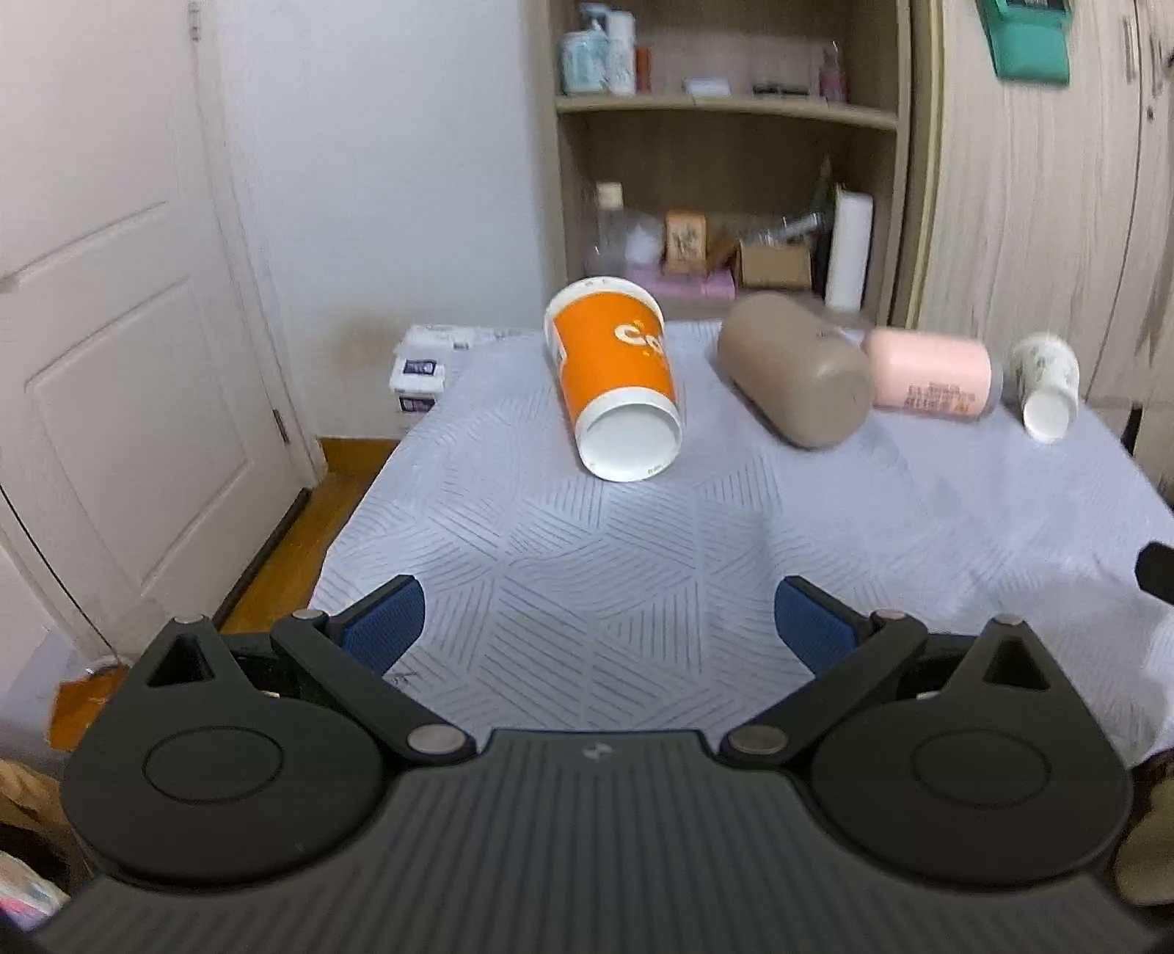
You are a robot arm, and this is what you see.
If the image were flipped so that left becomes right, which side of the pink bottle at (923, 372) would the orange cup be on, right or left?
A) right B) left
A

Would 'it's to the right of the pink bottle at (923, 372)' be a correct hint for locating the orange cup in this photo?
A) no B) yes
A

